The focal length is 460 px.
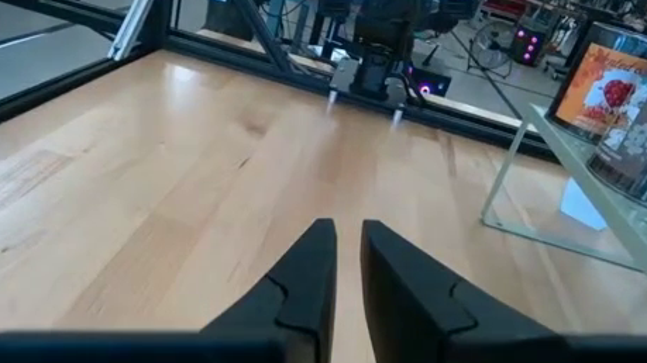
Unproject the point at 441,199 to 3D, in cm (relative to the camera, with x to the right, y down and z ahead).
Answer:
(13.6, 2.0, 53.5)

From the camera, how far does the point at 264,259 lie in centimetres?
36.5

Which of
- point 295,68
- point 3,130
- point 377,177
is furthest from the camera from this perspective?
point 295,68

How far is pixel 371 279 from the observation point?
0.096 m

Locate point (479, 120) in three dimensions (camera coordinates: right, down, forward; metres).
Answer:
(0.263, -0.104, 0.778)

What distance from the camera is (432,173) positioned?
23.04 inches

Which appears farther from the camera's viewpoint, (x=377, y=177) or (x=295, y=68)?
(x=295, y=68)

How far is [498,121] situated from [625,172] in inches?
19.99

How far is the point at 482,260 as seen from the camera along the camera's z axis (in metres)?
0.446

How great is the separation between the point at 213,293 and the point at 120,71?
428 mm

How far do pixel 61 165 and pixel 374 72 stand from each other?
47.7cm

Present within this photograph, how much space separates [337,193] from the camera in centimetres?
48.2

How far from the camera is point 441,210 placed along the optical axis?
1.677ft

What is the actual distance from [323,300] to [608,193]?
29.6 cm

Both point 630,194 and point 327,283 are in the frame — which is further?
point 630,194

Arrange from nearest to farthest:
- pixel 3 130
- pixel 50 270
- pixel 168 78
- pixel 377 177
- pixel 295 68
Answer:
pixel 50 270
pixel 3 130
pixel 377 177
pixel 168 78
pixel 295 68

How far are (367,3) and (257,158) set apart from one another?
0.226m

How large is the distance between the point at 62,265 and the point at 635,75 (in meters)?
0.444

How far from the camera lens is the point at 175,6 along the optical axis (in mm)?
732

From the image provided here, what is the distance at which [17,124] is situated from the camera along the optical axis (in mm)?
437

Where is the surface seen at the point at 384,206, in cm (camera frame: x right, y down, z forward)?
(6.3, 2.6, 48.7)

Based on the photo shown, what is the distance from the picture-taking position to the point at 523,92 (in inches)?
174.85

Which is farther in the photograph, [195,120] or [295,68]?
[295,68]
